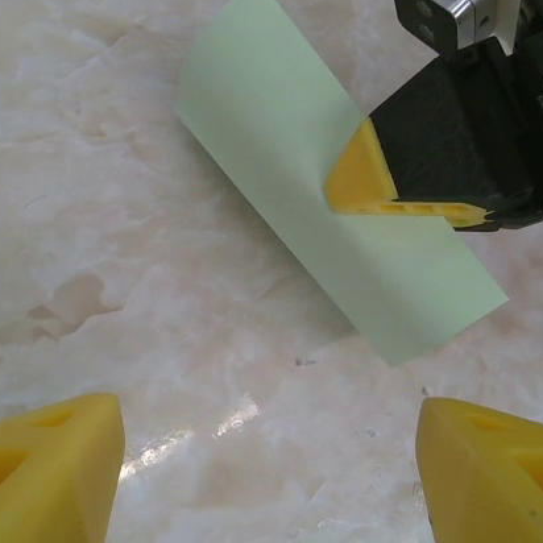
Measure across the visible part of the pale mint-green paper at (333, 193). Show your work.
True span ≈ 17.2 cm
Edge pixels: (205, 30), (447, 339)
Apparent span = √((447 − 205)² + (339 − 30)²) = 392 px
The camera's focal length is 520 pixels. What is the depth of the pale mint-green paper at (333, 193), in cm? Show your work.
Distance = focal length × true span / apparent span = 520 × 17.2 / 392 = 22.8 cm
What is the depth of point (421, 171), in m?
0.18
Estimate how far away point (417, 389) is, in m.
0.31
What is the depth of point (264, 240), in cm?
32.0
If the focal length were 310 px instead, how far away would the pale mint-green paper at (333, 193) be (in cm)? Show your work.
Distance = focal length × true span / apparent span = 310 × 17.2 / 392 = 13.6 cm
